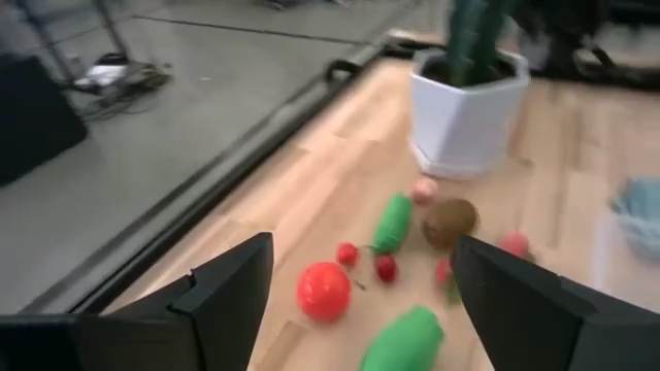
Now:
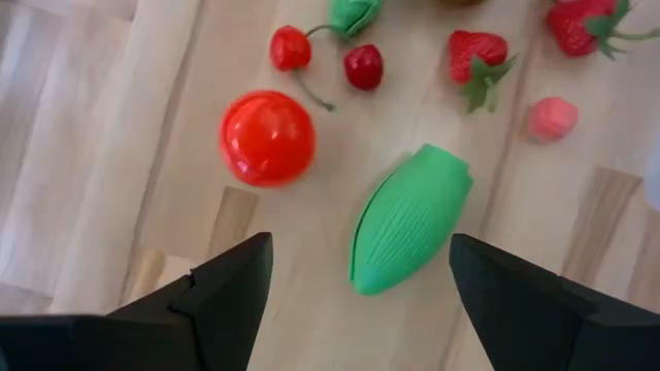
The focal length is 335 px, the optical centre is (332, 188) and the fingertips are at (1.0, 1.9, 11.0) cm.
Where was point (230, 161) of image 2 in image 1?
[299, 299]
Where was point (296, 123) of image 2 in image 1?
[342, 283]
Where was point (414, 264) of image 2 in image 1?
out of view
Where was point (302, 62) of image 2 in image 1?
[352, 260]
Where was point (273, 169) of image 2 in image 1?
[323, 306]
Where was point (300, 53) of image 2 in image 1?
[352, 255]
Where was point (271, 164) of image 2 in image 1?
[323, 302]
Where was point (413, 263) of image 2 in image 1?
out of view
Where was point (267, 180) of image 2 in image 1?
[318, 312]
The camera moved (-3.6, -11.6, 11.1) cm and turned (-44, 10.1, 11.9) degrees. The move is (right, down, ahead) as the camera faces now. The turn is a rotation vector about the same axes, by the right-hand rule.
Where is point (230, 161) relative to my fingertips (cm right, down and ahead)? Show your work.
In image 1: (299, 299)
Lens distortion: small
Corrected for the turn = (299, 299) rotated by (44, -10.1, -11.9) degrees = (229, 40)
Parallax in y = 40 - 161 = -121 px
Pixels from centre = 40 - 188 = -148 px
Depth = (focal length * move down - pixels from centre * move ahead) / parallax = (335 * (-11.6) - (-148) * 11.1) / (-121) = (-3886 - (-1642.8)) / (-121) = -2243.2 / (-121) = 18.5 cm
Right of the camera = (x - centre x) * depth / focal length = (230 - 332) * 18.5 / 335 = -5.6 cm
Down from the camera = (y - centre y) * depth / focal length = (161 - 188) * 18.5 / 335 = -1.5 cm
From the fingertips = (right, down, depth) - fingertips = (-5.6, -1.5, 18.5) - (1.0, 1.9, 11.0) = (-6.6, -3.4, 7.5) cm
Is that point where the fingertips would close? no
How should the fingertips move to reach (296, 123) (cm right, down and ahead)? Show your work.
In image 1: (342, 283)
Lens distortion: small
Corrected for the turn = (342, 283) rotated by (44, -10.1, -11.9) degrees = (269, 12)
Parallax in y = 12 - 123 = -111 px
Pixels from centre = 12 - 188 = -176 px
Depth = (focal length * move down - pixels from centre * move ahead) / parallax = (335 * (-11.6) - (-176) * 11.1) / (-111) = (-3886 - (-1953.6)) / (-111) = -1932.4 / (-111) = 17.4 cm
Right of the camera = (x - centre x) * depth / focal length = (296 - 332) * 17.4 / 335 = -1.9 cm
Down from the camera = (y - centre y) * depth / focal length = (123 - 188) * 17.4 / 335 = -3.4 cm
From the fingertips = (right, down, depth) - fingertips = (-1.9, -3.4, 17.4) - (1.0, 1.9, 11.0) = (-2.9, -5.3, 6.4) cm
Is that point where the fingertips would close? no
